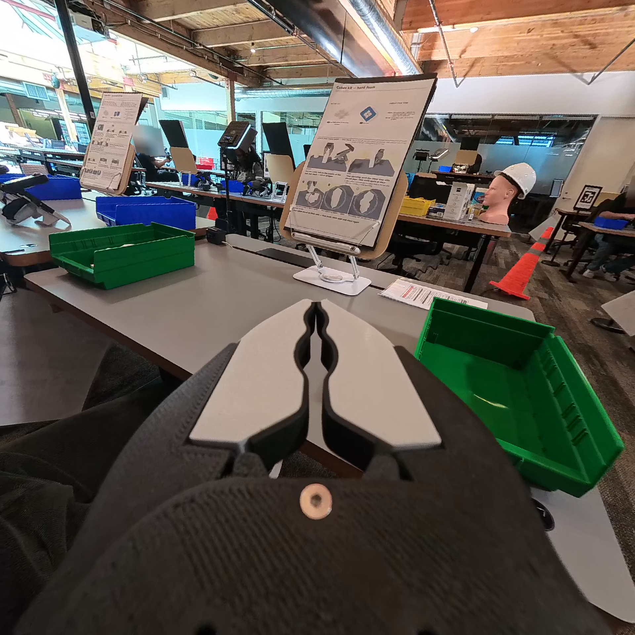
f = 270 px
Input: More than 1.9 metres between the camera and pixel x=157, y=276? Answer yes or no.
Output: no
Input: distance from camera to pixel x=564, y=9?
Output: 3.52 metres
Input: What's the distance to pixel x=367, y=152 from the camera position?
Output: 0.70 metres
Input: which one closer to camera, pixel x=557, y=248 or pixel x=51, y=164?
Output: pixel x=51, y=164
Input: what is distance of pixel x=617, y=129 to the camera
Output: 4.99 metres
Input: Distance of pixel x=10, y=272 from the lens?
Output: 0.72 metres
